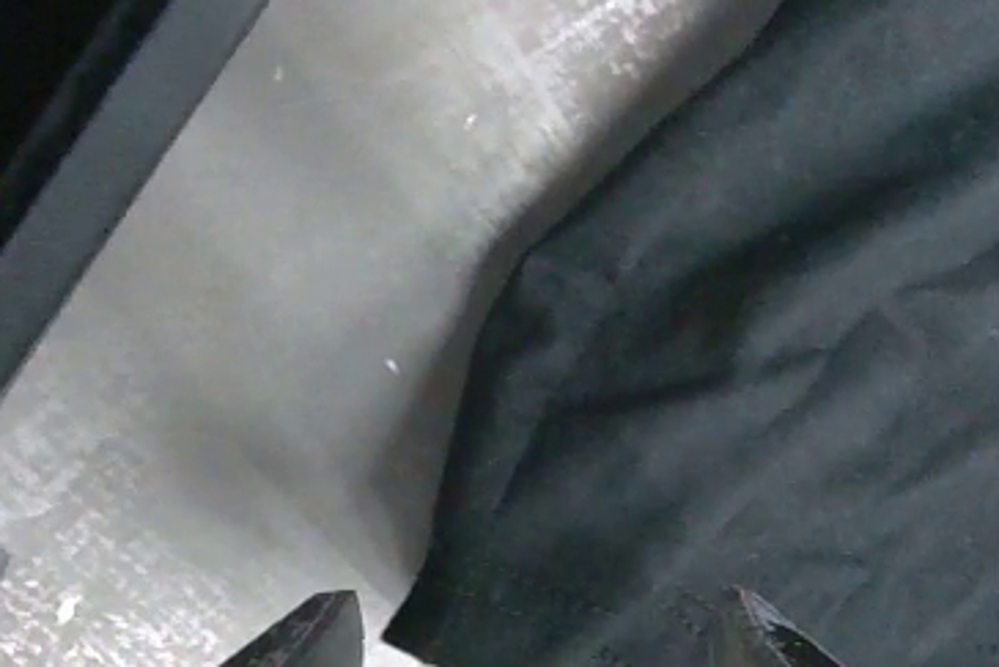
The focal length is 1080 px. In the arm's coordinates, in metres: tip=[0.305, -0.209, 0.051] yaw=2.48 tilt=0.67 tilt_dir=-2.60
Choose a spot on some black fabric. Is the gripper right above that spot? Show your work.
Black fabric: at (964, 341)
Where the gripper would land: (494, 569)
Error right in the picture ≈ 0.092 m
Error up in the picture ≈ 0.031 m
Picture right, in the arm's axes = (cos(yaw), sin(yaw)) = (cos(2.48), sin(2.48)) = (-0.789, 0.614)
Picture up, in the arm's axes = (-sin(yaw), cos(yaw)) = (-0.614, -0.789)
Move = error right × picture right + error up × picture up = 0.092 × (-0.789, 0.614) + 0.031 × (-0.614, -0.789) = (-0.092, 0.032) m
Goal = tip + move = (0.305, -0.209) + (-0.092, 0.032) = (0.213, -0.177) m
Distance to move = √((-0.092)² + 0.032²) = 0.097 m
Lined up (within 0.02 m)? 0.097 ≥ 0.02, so no
